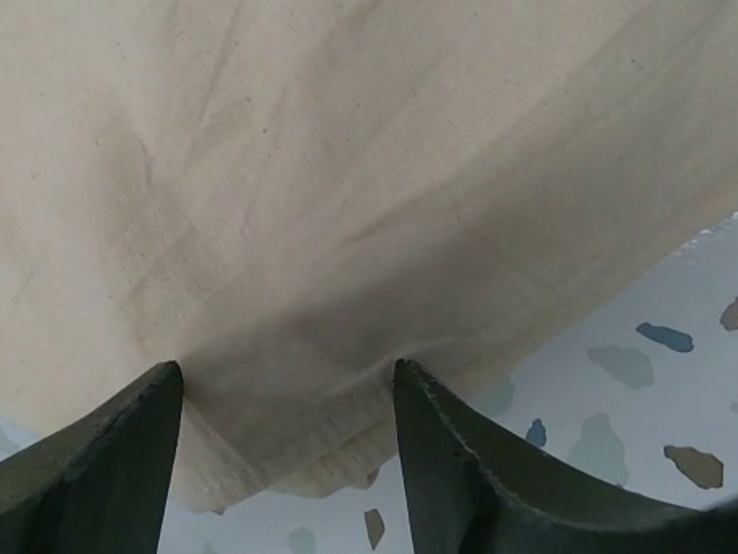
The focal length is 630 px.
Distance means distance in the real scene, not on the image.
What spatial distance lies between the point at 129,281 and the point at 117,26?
0.201 ft

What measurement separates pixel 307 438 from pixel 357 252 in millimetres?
50

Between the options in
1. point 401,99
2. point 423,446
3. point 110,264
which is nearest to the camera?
point 423,446

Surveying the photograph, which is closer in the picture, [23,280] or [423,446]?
[423,446]

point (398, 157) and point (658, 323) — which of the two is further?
point (658, 323)

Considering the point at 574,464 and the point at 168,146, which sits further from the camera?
the point at 574,464

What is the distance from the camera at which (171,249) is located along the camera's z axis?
153 millimetres

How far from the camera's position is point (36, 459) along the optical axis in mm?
86

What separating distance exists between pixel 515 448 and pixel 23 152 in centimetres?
14.2

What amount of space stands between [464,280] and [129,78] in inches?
3.61

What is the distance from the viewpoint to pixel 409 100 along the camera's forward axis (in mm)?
136

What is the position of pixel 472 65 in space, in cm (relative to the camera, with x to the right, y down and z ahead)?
(2.1, -4.4, 13.3)

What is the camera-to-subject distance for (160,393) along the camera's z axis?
0.125 meters

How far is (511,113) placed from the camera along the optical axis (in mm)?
134

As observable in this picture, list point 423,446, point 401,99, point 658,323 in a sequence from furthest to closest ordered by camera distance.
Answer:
point 658,323 → point 401,99 → point 423,446

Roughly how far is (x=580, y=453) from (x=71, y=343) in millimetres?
162

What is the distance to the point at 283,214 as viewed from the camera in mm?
146

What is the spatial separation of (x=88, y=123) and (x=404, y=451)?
10.9 cm

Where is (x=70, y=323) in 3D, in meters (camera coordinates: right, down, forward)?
(-0.081, 0.013, 0.165)

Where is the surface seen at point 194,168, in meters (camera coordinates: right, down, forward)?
(-0.042, -0.026, 0.148)

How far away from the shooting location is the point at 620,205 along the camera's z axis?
0.476 feet

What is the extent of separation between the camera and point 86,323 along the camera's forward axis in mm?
163

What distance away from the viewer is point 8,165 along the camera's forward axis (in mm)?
161
